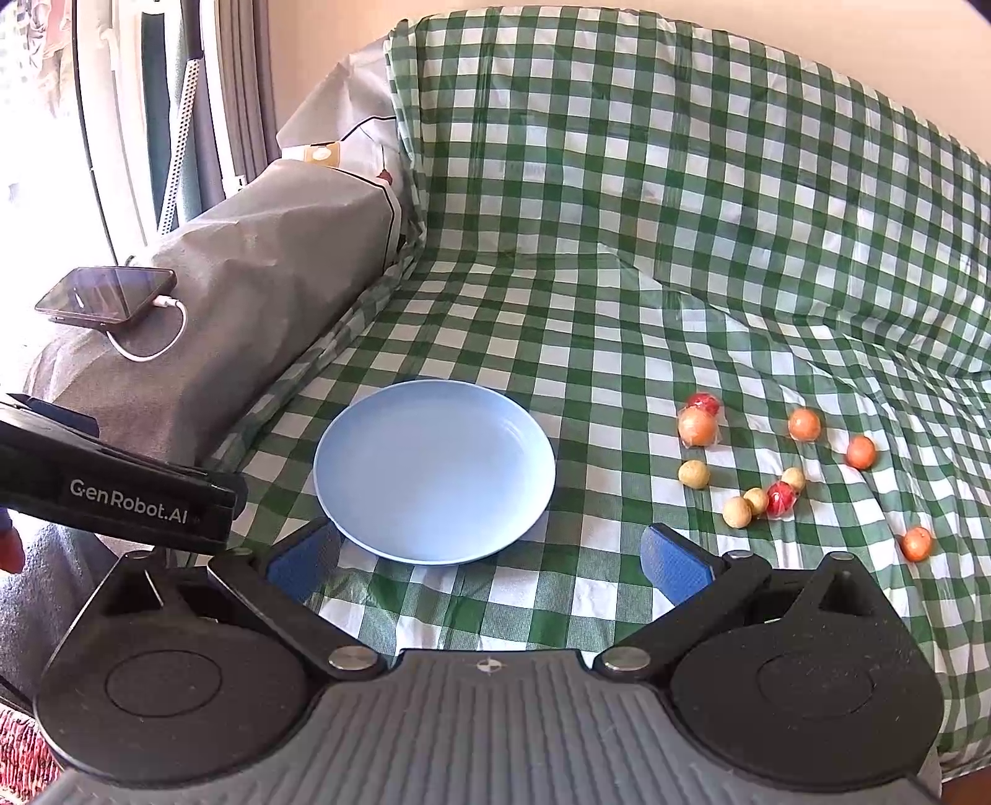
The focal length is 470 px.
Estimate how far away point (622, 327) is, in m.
0.56
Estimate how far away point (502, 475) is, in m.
0.38
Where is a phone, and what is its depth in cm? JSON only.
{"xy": [122, 303], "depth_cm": 27.4}
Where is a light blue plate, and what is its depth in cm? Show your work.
Pixel: (432, 470)
Edges: (314, 472), (554, 472)
Span in the image = 554 - 314 = 240 px
Actual span ≈ 19.3 cm
Depth = focal length × actual span / span in the image = 470 × 19.3 / 240 = 37.8 cm
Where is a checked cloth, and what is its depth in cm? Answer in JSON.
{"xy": [655, 210], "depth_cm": 60.1}
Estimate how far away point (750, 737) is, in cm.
3.7
